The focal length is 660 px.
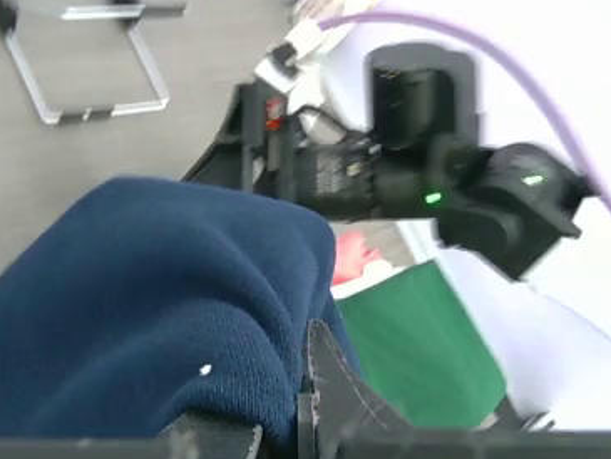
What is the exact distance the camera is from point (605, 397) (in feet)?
2.87

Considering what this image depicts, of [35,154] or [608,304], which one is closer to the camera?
[608,304]

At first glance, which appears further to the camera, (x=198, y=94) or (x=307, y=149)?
(x=198, y=94)

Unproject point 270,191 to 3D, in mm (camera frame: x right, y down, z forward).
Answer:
(-25, -26, 467)

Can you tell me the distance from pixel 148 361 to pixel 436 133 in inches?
13.32

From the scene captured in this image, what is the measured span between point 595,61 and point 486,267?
319 millimetres

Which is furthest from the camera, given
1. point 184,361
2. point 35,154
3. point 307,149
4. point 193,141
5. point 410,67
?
point 193,141

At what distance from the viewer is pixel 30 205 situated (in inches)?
24.89

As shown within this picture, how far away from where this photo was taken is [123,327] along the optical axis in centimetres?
13.9

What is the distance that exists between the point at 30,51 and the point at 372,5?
18.73 inches

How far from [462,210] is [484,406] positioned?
396 mm

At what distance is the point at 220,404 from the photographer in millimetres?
91

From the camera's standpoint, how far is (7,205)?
0.62 metres

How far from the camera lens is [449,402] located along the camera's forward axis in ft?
2.32

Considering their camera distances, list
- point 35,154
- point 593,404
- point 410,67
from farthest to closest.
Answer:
point 593,404 → point 35,154 → point 410,67

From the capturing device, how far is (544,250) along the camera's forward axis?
408 mm

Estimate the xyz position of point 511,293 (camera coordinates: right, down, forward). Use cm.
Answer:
(29.3, 9.2, 93.2)

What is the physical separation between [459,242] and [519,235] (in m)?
0.04

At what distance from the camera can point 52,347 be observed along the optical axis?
143 millimetres

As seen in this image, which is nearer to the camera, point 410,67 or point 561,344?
point 410,67

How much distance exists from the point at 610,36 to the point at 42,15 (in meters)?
0.64

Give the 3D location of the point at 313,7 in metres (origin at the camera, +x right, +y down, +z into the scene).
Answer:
(0.012, -0.319, 0.950)

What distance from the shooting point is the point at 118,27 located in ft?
2.56
